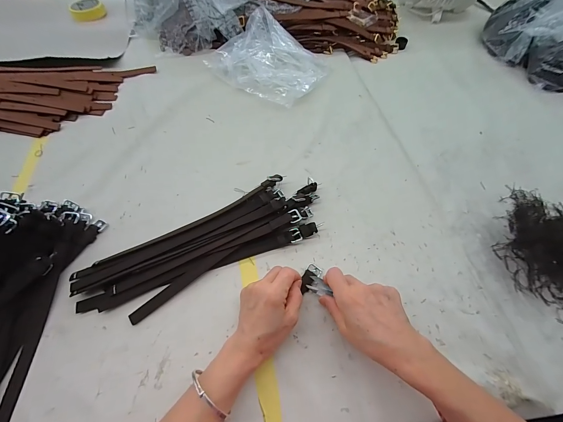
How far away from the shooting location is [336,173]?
47.1 centimetres

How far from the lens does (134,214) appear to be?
1.389ft

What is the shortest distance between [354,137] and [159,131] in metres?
0.390

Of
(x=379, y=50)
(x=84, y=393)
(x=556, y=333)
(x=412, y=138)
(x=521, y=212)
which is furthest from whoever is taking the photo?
(x=379, y=50)

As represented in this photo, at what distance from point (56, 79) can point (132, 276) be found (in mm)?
496

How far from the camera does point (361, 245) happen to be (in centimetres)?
40.5

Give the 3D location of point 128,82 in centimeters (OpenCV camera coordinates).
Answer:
(-35.5, -29.8, 58.7)

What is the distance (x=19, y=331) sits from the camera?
1.049 feet

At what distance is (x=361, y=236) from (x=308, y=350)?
183 millimetres

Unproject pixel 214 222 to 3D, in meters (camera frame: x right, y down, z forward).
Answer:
(-0.109, 0.018, 0.413)

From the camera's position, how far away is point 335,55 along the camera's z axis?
0.652m

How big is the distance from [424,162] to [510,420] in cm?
38.2

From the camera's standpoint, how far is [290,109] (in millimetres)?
535

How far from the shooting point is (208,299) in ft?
1.173

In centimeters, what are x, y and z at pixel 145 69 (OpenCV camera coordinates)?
(-32.8, -34.1, 60.9)

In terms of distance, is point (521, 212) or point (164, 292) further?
point (521, 212)

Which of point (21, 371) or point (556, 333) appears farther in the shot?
point (556, 333)

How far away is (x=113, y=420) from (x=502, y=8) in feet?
3.751

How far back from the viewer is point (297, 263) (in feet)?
1.269

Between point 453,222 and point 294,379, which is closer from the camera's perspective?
point 294,379

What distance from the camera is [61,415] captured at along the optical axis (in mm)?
288

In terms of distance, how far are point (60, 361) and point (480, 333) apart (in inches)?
20.77

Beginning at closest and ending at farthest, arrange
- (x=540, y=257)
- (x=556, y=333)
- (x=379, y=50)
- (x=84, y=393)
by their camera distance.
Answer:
(x=84, y=393)
(x=556, y=333)
(x=540, y=257)
(x=379, y=50)
